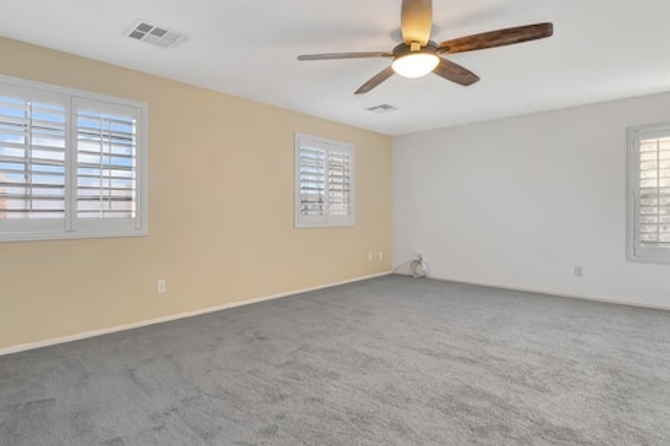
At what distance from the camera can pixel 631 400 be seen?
8.26 ft

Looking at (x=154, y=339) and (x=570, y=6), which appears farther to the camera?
(x=154, y=339)

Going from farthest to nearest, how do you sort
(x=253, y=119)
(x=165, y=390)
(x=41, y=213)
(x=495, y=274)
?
1. (x=495, y=274)
2. (x=253, y=119)
3. (x=41, y=213)
4. (x=165, y=390)

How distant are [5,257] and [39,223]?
13.6 inches

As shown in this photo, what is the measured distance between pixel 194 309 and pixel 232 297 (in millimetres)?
498

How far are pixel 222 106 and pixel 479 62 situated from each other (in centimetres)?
279

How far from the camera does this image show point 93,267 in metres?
3.42

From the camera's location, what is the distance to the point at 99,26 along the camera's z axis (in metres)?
2.73

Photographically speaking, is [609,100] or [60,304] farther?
[609,100]

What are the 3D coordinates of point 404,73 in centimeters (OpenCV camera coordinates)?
(49, -108, 275)

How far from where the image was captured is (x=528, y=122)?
5629 millimetres

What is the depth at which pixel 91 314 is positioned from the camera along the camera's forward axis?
3426 millimetres

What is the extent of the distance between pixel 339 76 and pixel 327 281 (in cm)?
316

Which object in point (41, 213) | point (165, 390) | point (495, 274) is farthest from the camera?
point (495, 274)

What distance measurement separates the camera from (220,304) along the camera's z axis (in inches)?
176

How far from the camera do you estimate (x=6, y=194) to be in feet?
9.55

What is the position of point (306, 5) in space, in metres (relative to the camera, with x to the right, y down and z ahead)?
(-0.20, -1.46, 2.48)

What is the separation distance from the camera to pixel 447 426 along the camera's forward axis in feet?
7.07

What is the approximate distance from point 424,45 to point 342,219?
3772mm

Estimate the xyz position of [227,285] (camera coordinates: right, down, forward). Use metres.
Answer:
(-1.30, 0.75, 4.54)

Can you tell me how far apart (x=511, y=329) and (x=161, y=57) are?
4204 mm

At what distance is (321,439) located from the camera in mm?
1998

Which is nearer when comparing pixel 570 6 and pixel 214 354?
pixel 570 6
